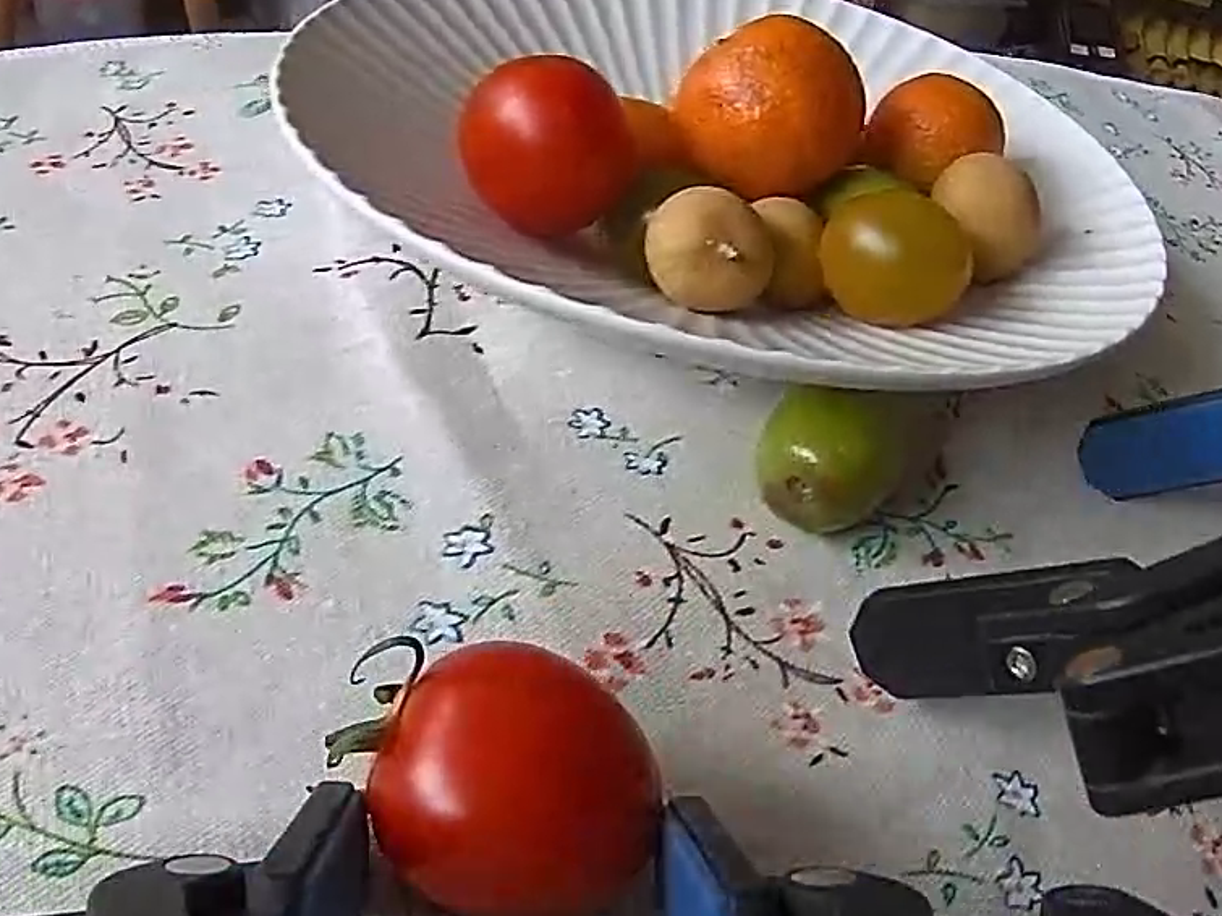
Prompt: Does a leftward nudge carry the white ribbed plate at (379, 72) away from the centre or toward the centre of the image?
Response: away from the centre

Prompt: Hit the white ribbed plate at (379, 72) sideways toward the nearest side edge of the frame. Which way is that, left or right?
Response: left

